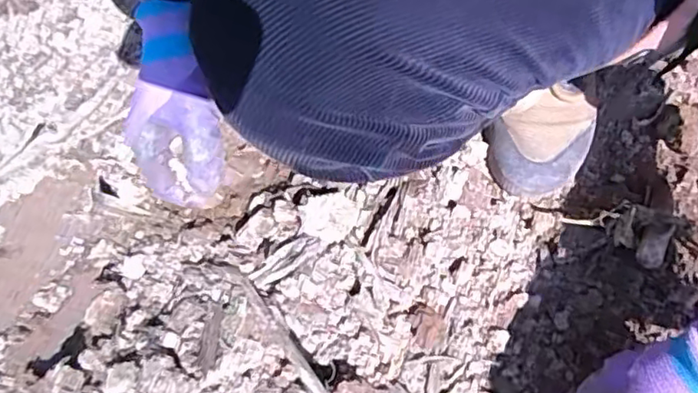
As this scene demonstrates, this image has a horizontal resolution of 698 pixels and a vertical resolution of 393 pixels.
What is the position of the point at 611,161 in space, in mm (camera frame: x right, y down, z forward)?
(249, -33, 542)

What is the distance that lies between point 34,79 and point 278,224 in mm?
305

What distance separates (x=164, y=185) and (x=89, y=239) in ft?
0.615

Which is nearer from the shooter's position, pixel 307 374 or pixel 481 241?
pixel 307 374

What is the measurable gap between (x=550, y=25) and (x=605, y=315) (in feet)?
1.027

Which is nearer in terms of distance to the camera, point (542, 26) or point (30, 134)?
point (542, 26)

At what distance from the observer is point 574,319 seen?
48.8 centimetres

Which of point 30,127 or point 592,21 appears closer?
point 592,21

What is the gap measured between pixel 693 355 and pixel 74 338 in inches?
18.88

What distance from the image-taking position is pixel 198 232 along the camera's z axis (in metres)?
0.528

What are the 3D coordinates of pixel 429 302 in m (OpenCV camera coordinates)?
(0.069, 0.087, 0.509)

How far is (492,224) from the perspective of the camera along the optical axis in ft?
1.676

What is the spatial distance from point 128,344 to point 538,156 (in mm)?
358

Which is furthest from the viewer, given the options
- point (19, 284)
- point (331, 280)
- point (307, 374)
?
point (19, 284)

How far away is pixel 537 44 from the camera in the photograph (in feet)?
0.826

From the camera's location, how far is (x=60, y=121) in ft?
1.968

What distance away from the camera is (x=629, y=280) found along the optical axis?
47.3 centimetres

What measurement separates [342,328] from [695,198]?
13.20 inches

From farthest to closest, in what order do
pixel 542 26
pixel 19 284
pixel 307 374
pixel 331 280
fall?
1. pixel 19 284
2. pixel 331 280
3. pixel 307 374
4. pixel 542 26

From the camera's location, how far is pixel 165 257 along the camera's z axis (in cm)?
53.1

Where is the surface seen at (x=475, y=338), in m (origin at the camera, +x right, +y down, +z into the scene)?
(0.107, 0.115, 0.500)

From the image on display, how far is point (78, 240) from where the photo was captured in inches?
23.17

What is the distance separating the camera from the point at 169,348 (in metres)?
0.473
